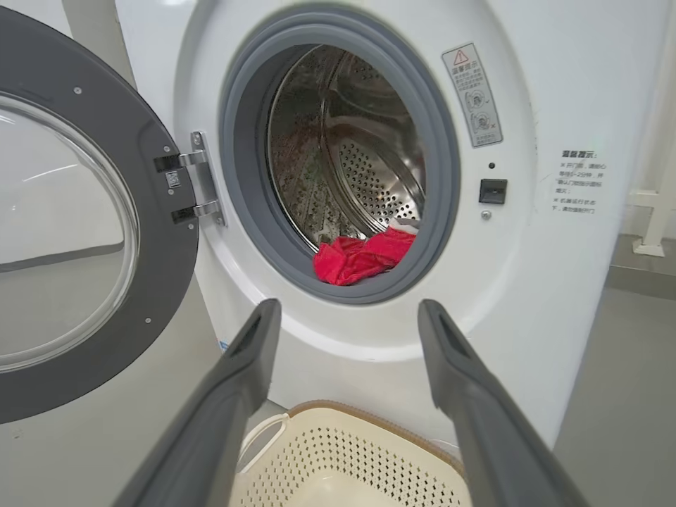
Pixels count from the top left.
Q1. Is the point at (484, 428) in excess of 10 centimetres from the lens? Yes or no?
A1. no

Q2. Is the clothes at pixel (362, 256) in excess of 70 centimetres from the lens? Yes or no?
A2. no

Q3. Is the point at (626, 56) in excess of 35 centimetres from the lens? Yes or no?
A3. no

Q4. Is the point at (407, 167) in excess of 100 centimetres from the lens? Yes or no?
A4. no

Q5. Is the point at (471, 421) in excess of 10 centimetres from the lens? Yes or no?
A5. no

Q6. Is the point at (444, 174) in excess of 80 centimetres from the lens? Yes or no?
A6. no

